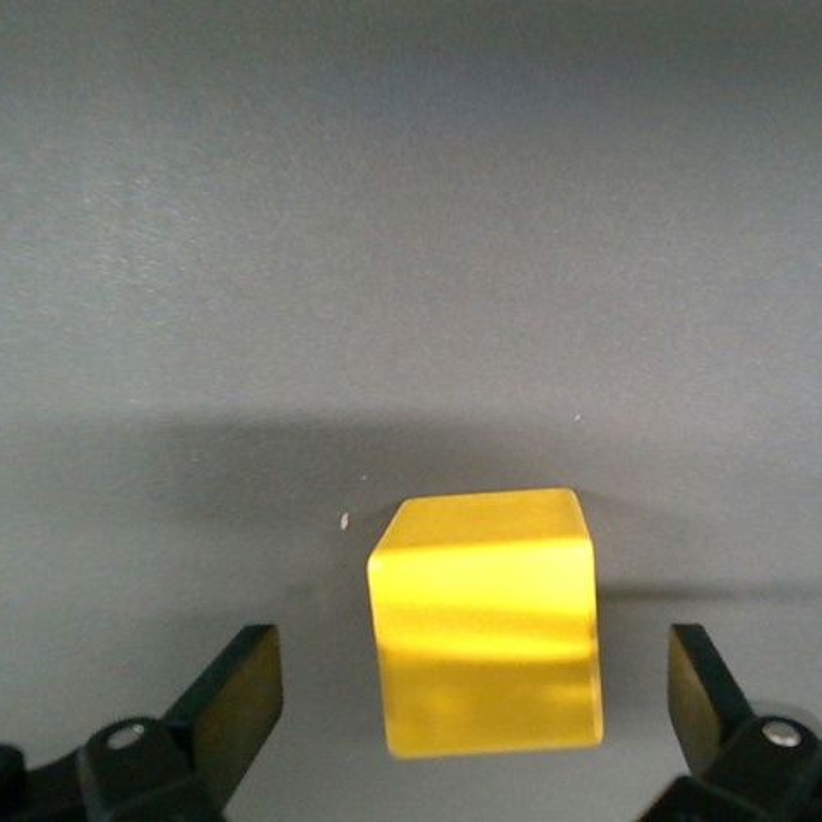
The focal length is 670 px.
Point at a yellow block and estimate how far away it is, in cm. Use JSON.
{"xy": [478, 577], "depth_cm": 14.3}
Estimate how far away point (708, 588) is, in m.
0.196
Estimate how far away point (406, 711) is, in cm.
14.6
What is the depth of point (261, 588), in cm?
19.6
